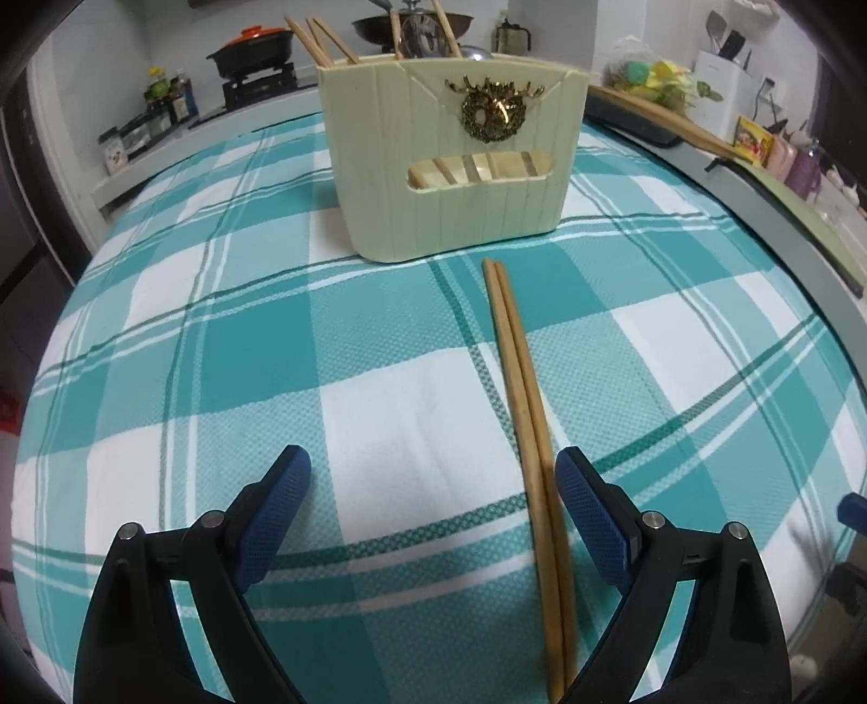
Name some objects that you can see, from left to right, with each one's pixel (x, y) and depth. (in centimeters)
- white utensil container: [411, 182], 16.6 cm
- wooden chopstick: [542, 540], 10.7 cm

